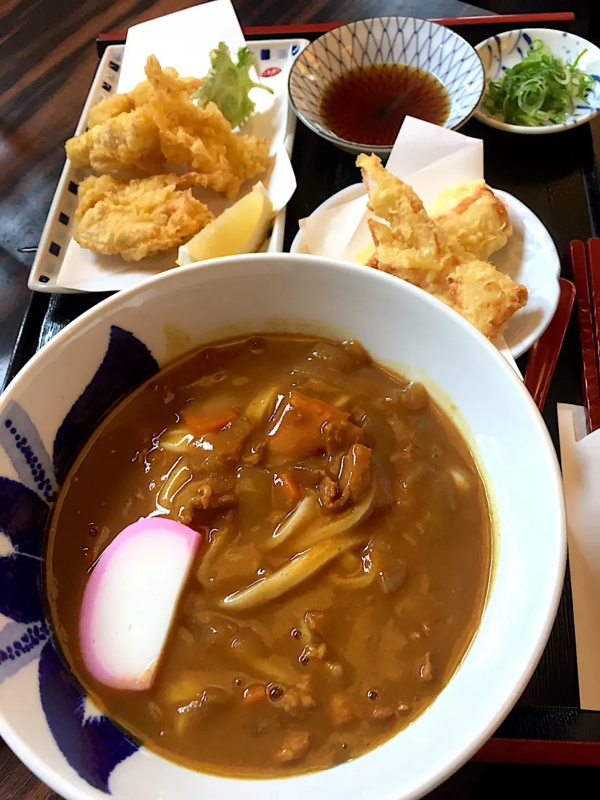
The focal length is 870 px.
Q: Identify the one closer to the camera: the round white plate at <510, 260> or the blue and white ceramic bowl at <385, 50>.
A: round white plate
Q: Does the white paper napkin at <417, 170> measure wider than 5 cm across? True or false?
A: True
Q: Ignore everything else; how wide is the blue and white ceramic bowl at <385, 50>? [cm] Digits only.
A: 11.3
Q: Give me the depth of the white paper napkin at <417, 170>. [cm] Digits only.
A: 46.0
